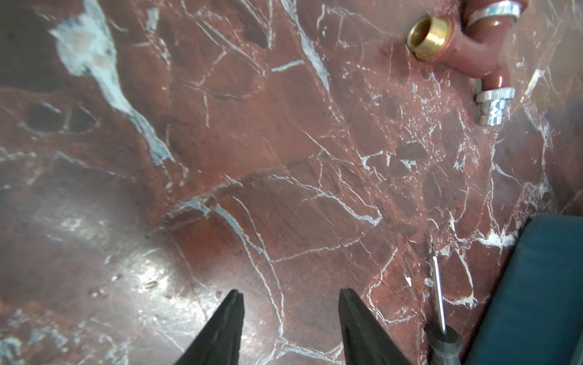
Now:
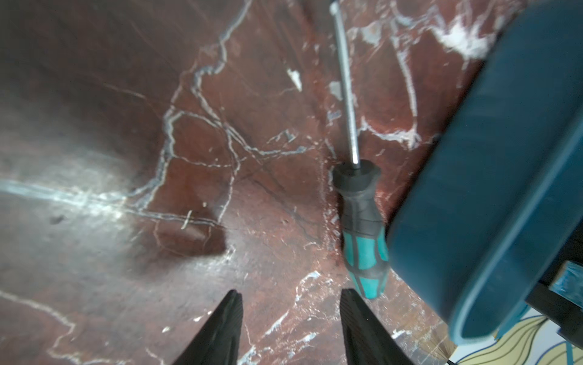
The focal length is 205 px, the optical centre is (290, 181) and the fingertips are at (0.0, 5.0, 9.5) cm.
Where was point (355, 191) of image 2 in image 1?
[447, 353]
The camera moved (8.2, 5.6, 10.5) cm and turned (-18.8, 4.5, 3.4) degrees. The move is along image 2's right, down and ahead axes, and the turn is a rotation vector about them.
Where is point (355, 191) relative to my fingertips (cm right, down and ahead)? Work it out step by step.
Same point in image 1: (447, 353)
Lens distortion: small, but non-square pixels can throw off triangulation
Estimated depth ≈ 10.6 cm
Right of the camera = (x - centre x) * depth / focal length = (355 - 290) * 10.6 / 205 = 3.4 cm
Down from the camera = (y - centre y) * depth / focal length = (191 - 181) * 10.6 / 205 = 0.5 cm
From the fingertips = (right, down, depth) - fingertips = (3.4, 0.5, 10.6) - (0.0, 5.0, 9.5) = (3.4, -4.5, 1.1) cm
Between the fingers? no
